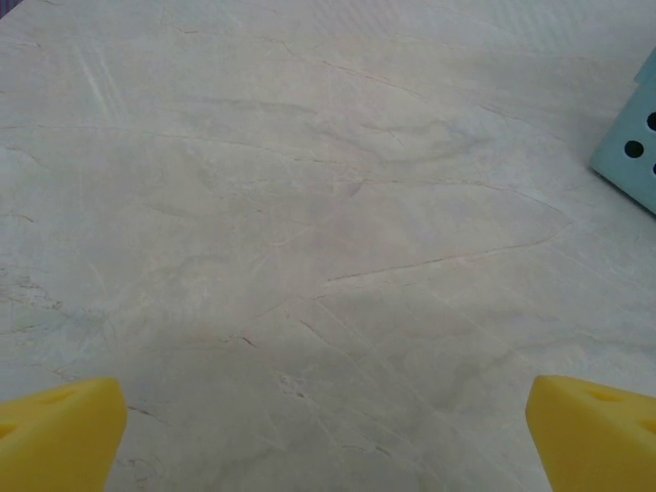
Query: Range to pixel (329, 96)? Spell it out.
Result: Twenty-three centimetres.
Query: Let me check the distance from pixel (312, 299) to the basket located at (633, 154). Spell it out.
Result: Sixteen centimetres.
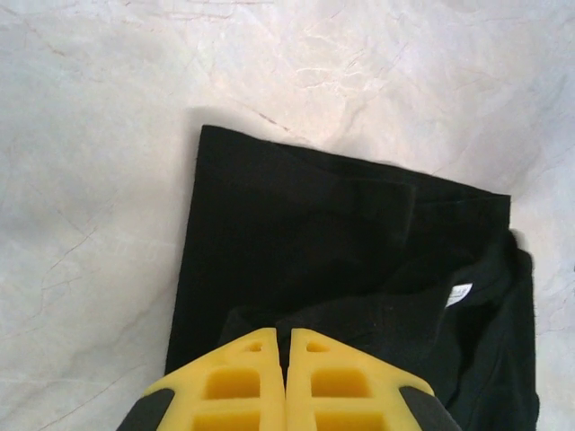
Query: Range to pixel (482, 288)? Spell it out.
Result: Twenty-one centimetres.
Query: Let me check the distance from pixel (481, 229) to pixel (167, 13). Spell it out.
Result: Twenty-four centimetres.
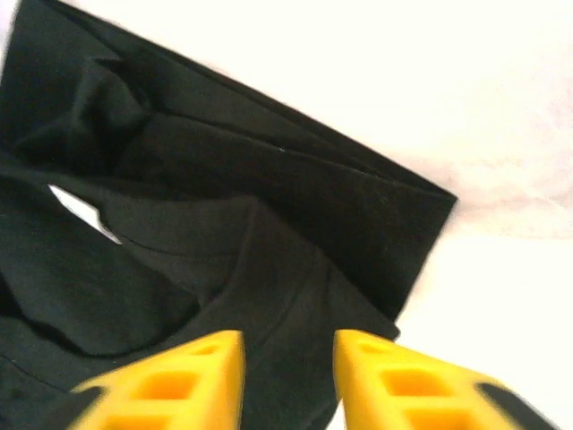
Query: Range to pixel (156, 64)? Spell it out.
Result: Seventeen centimetres.
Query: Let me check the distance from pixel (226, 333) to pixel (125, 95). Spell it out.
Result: Twelve centimetres.
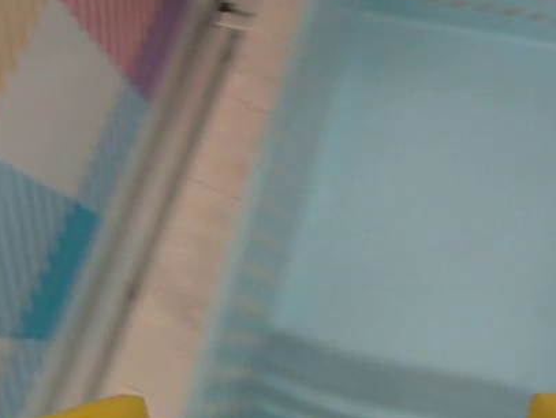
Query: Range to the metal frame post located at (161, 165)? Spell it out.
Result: Thirty-six centimetres.
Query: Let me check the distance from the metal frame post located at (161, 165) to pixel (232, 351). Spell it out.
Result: Seventeen centimetres.
